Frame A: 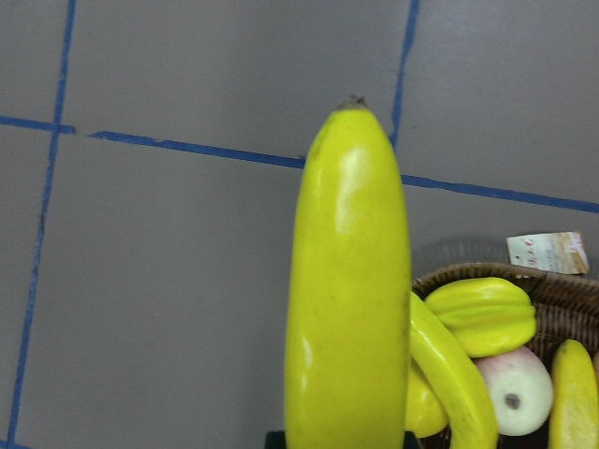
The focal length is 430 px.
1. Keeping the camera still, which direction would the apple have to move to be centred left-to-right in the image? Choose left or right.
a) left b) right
a
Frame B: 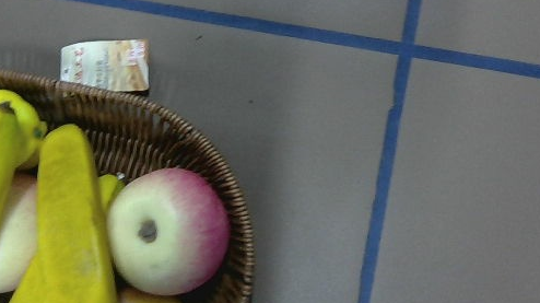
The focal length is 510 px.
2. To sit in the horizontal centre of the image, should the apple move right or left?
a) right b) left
a
